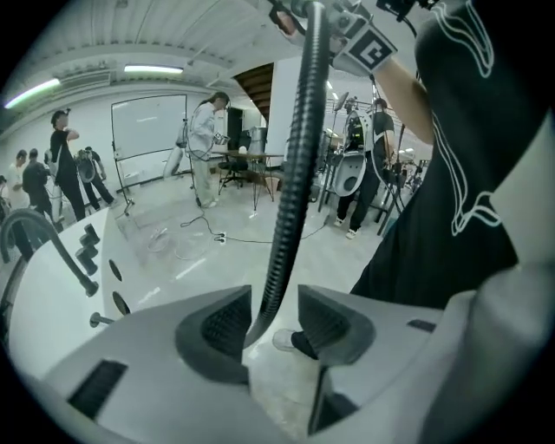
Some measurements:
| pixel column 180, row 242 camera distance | 1.08 m |
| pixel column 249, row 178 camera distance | 2.73 m |
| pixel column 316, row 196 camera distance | 2.28 m |
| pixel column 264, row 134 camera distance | 3.21 m |
